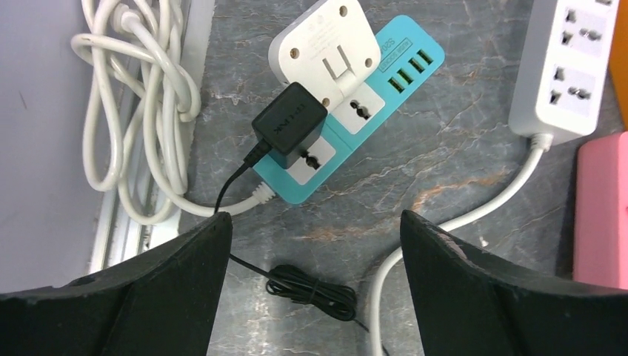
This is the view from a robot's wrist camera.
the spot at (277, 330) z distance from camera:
23 cm
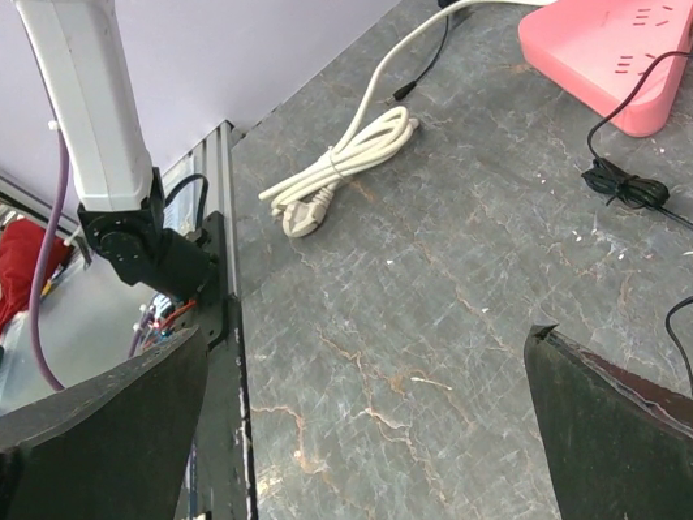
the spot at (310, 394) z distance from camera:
43 cm
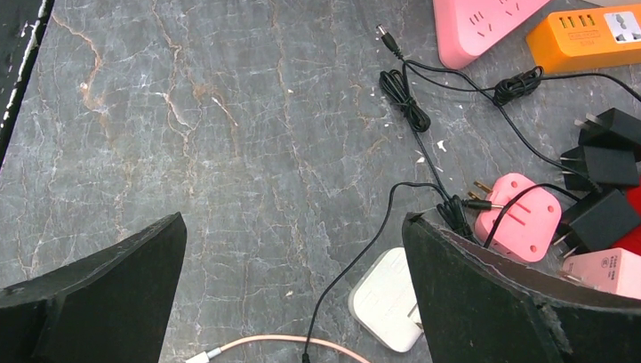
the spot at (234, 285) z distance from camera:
28 cm
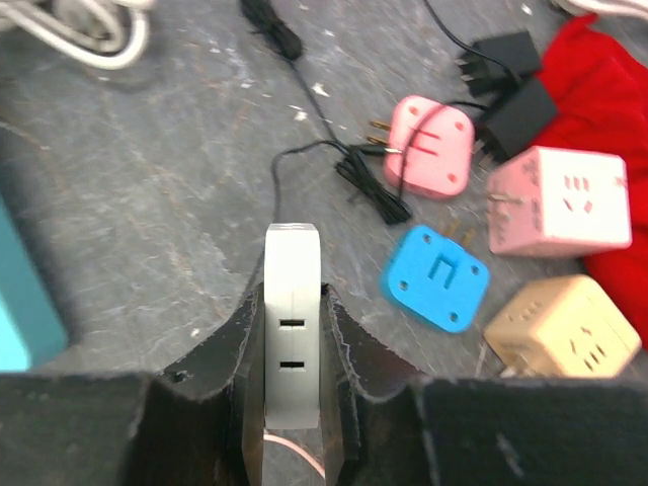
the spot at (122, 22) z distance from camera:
28 cm
